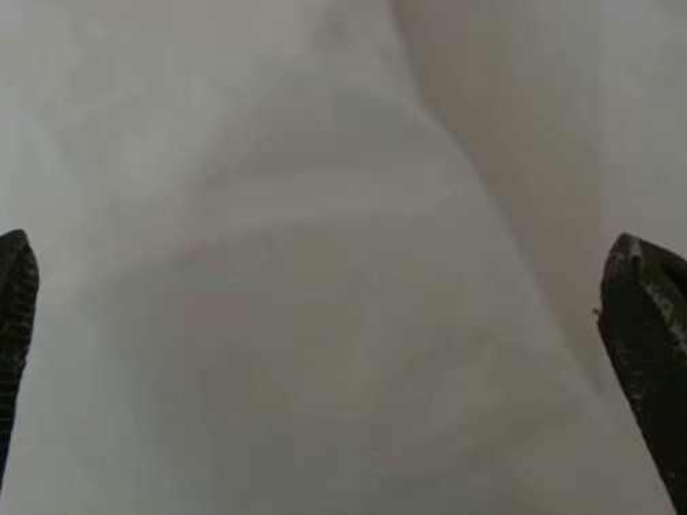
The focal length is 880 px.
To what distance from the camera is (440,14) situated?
10.79 inches

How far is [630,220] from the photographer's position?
0.714 feet

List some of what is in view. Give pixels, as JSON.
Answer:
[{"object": "duvet", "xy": [252, 349]}]

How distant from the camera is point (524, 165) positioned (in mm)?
244

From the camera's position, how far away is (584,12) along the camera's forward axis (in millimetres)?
234

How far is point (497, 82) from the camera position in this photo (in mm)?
254
